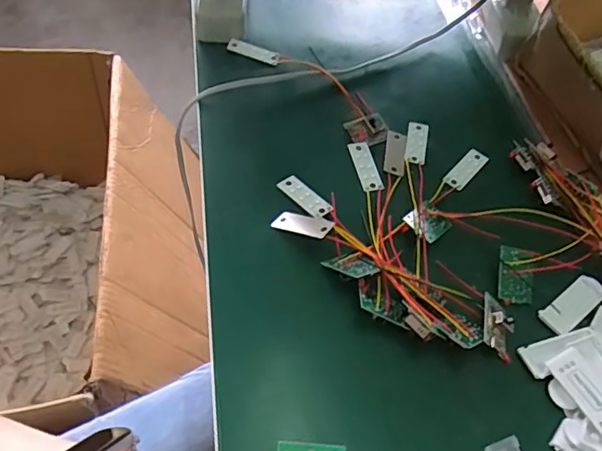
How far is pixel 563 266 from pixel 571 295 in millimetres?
21

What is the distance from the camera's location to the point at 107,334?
561 mm

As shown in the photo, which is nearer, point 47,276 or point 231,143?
point 231,143

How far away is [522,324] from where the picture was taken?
344 mm

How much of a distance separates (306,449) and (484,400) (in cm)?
11.3

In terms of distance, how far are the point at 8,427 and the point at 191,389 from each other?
0.667 ft

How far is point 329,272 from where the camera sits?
35.0 cm

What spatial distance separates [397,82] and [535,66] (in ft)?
0.39

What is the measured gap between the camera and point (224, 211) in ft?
1.31

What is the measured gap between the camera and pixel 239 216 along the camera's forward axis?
393 millimetres

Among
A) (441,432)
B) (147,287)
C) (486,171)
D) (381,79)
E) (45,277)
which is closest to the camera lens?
(441,432)

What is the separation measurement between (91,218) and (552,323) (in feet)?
2.92

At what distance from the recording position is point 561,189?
399mm

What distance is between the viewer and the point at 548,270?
1.159 ft

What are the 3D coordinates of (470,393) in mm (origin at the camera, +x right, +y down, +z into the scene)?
(101, 100, 317)

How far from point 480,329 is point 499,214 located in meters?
0.09

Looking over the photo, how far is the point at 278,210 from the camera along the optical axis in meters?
0.38

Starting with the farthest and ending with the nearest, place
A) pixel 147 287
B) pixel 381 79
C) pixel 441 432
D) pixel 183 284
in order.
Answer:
1. pixel 183 284
2. pixel 147 287
3. pixel 381 79
4. pixel 441 432

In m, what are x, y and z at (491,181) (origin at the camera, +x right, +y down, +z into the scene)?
(0.147, -0.034, 0.412)

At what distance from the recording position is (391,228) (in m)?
0.37

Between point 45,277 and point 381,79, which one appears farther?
point 45,277

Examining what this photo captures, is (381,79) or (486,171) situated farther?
(381,79)

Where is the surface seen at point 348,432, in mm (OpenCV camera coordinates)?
(29, 127, 326)
